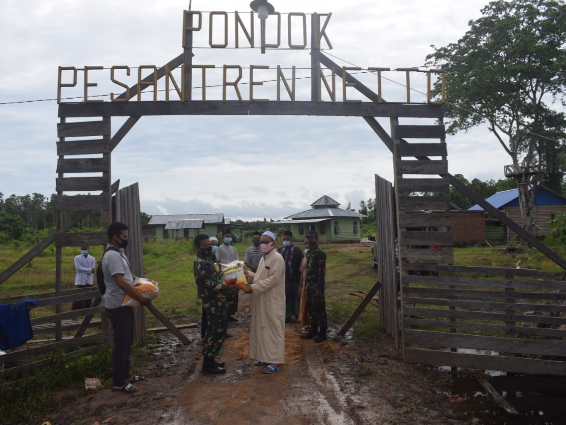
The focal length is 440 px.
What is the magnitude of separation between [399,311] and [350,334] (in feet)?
4.05

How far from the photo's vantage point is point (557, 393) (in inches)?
210

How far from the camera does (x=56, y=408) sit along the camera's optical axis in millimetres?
4840

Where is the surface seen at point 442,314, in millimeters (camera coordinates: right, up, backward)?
(2067, -1320, -5681)

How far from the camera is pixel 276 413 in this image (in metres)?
4.60

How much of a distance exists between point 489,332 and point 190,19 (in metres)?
7.48

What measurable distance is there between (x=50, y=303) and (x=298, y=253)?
15.2 feet

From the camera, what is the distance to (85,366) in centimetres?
582

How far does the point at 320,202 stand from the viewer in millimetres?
45523

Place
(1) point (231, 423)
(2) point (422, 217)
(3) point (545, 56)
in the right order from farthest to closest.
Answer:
(3) point (545, 56), (2) point (422, 217), (1) point (231, 423)

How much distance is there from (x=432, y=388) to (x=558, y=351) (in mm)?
1754

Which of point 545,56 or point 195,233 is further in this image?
point 195,233

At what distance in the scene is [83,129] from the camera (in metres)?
6.92

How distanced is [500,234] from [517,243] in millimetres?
8768

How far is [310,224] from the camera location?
133ft

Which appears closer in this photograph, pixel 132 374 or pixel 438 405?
pixel 438 405

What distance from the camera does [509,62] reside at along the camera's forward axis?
26.5 meters

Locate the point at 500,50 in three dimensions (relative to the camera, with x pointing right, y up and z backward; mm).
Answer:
(13492, 10053, -27262)

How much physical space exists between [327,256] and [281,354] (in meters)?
20.0

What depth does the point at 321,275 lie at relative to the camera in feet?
24.9

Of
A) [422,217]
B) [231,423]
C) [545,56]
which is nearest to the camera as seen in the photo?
[231,423]

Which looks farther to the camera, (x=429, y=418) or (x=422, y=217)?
(x=422, y=217)

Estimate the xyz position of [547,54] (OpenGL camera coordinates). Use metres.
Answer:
(15.42, 9.21, -25.51)
